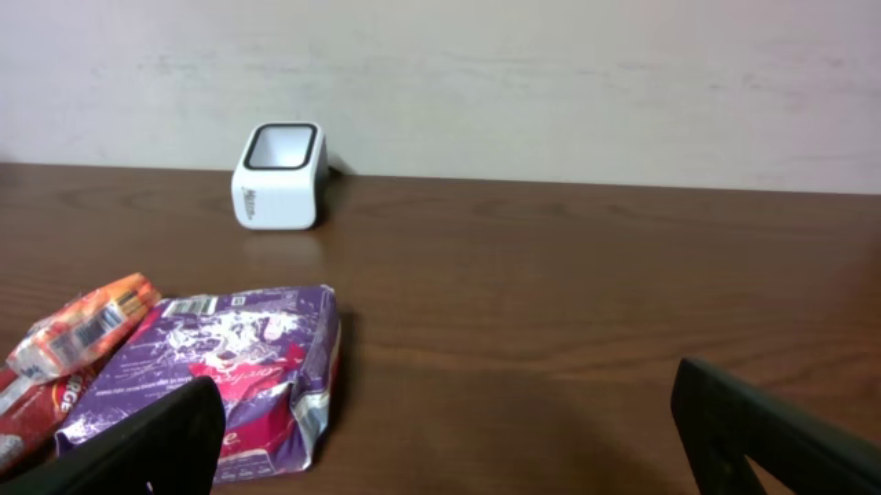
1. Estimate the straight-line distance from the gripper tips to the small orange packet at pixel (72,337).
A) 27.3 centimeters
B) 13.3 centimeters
A
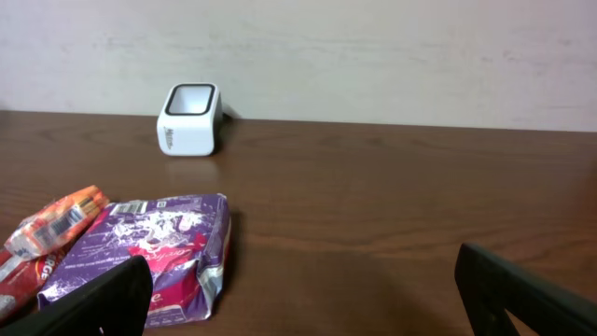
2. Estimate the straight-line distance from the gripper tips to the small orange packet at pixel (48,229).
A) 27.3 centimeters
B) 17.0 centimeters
A
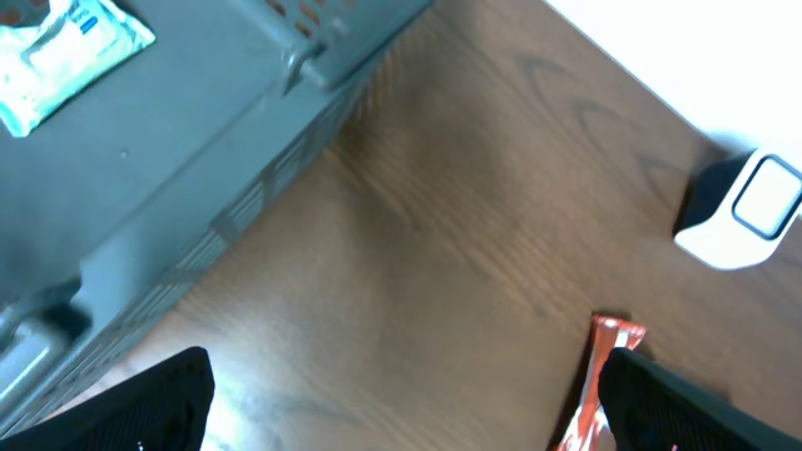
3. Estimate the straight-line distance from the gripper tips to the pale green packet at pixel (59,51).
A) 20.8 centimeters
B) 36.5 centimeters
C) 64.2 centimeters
B
